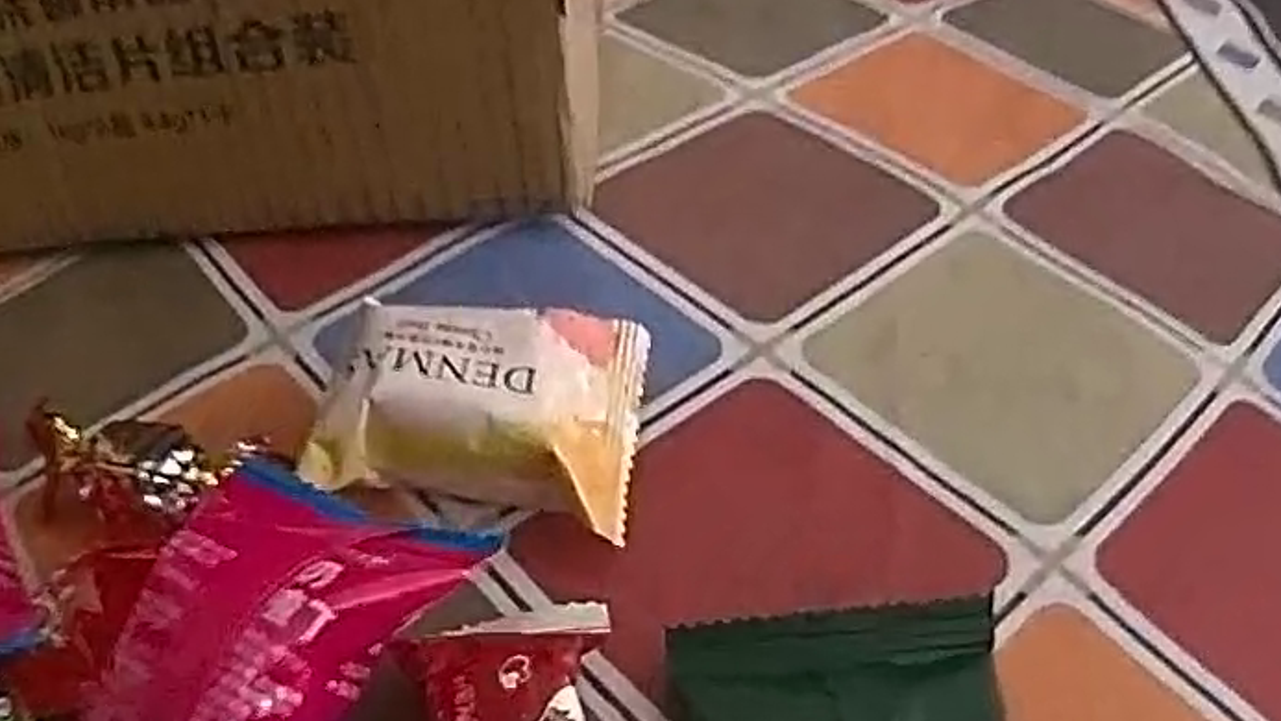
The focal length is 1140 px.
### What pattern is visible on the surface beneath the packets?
The surface has a pattern of multicoloured diamond-shaped tiles separated by pale bands with dark lines.

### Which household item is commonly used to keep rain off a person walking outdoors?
An umbrella

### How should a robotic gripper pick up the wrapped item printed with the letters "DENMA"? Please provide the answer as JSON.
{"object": "wrapped item printed with DENMA", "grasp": "close the jaws gently around the middle of the packet", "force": "light", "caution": "avoid crushing the contents or tearing the wrapper"}

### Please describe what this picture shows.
The picture shows several colourful wrapped packets and part of a cardboard box with Chinese printing on a surface with a multicoloured tile pattern.

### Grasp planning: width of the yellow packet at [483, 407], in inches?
approx. 1.4 inches

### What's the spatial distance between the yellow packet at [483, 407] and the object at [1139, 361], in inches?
approx. 5.6 inches

